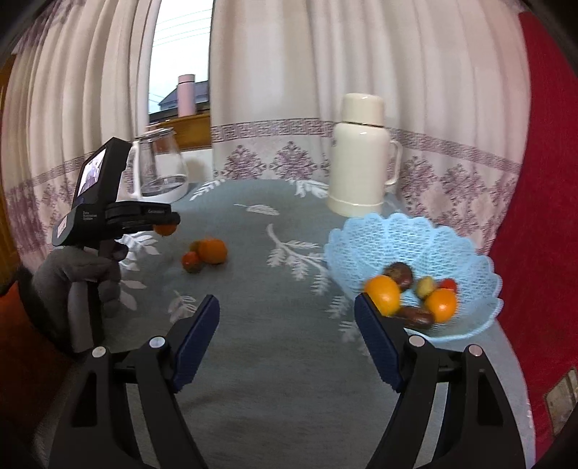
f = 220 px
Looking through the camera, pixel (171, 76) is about 58.3cm away.
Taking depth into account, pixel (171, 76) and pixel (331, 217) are 78.4cm apart.
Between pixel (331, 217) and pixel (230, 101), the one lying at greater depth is pixel (230, 101).
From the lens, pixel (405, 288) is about 21.7cm away.
